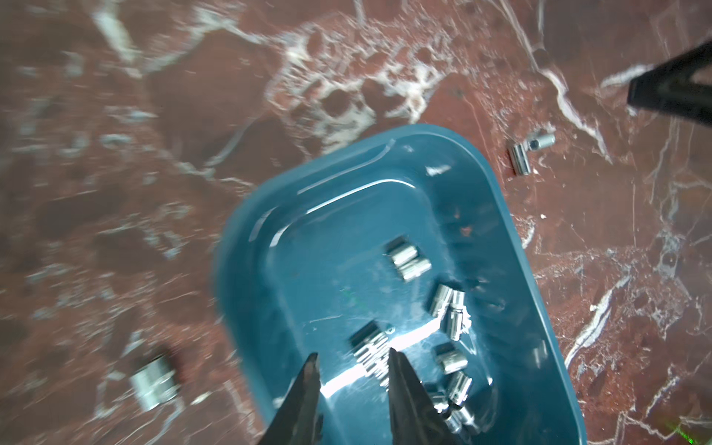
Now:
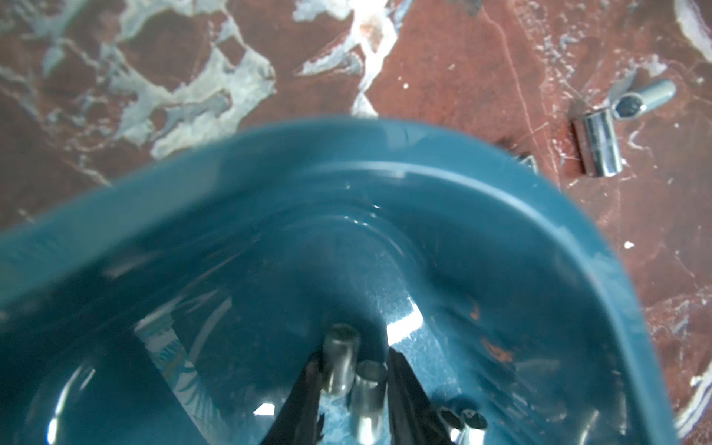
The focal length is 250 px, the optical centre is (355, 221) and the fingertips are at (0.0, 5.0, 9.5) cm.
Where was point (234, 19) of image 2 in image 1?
[362, 94]
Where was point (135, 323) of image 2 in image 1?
[308, 210]
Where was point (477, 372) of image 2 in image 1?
[460, 260]
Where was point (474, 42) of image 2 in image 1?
[460, 110]
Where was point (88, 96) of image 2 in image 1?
[305, 117]
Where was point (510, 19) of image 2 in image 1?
[476, 102]
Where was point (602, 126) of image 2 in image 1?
[519, 150]
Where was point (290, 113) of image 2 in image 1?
[381, 132]
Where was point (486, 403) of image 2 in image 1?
[465, 281]
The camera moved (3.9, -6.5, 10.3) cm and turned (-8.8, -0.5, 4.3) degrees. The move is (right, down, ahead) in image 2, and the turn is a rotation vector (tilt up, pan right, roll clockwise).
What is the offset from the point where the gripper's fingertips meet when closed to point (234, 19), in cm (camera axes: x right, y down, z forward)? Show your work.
Match in image 1: (362, 94)
Lens distortion: small
Corrected for the turn = (362, 94) rotated by (8.8, 0.5, -4.3) degrees = (353, 41)
Disparity in x = 353 − 234 = 119 px
Pixels from centre = 353 − 355 = -2 px
Depth = (focal length × move right − pixels from centre × move ahead) ÷ disparity = (250 × 3.9 − (-2) × 10.3) ÷ 119 = (975 − (-20.6)) ÷ 119 = 995.6 ÷ 119 = 8.4 cm
Right of the camera ≈ -4.1 cm
Down from the camera ≈ -6.4 cm
Offset = (right, down, depth) − fingertips = (-4.1, -6.4, 8.4) − (0.0, 5.0, 9.5) = (-4.1, -11.4, -1.1) cm
Would the fingertips close on that exact spot? no
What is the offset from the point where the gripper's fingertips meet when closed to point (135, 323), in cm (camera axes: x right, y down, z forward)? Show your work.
Match in image 1: (308, 210)
Lens distortion: small
Corrected for the turn = (308, 210) rotated by (8.8, 0.5, -4.3) degrees = (307, 175)
Disparity in x = 307 − 135 = 172 px
Pixels from centre = 307 − 355 = -48 px
Depth = (focal length × move right − pixels from centre × move ahead) ÷ disparity = (250 × 3.9 − (-48) × 10.3) ÷ 172 = (975 − (-494.4)) ÷ 172 = 1469.4 ÷ 172 = 8.5 cm
Right of the camera ≈ -7.6 cm
Down from the camera ≈ 3.3 cm
Offset = (right, down, depth) − fingertips = (-7.6, 3.3, 8.5) − (0.0, 5.0, 9.5) = (-7.6, -1.7, -1.0) cm
Would the fingertips close on that exact spot? no
